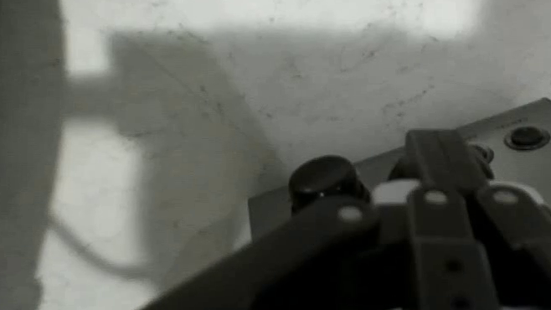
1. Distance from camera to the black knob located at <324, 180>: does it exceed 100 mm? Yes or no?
yes
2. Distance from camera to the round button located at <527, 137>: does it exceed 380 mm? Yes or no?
no
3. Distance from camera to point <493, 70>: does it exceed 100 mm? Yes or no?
yes
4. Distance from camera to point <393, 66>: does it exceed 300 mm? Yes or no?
no
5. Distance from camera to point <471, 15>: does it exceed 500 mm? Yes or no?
no
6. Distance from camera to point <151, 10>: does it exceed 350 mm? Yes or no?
no
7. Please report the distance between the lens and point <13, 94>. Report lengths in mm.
243 mm
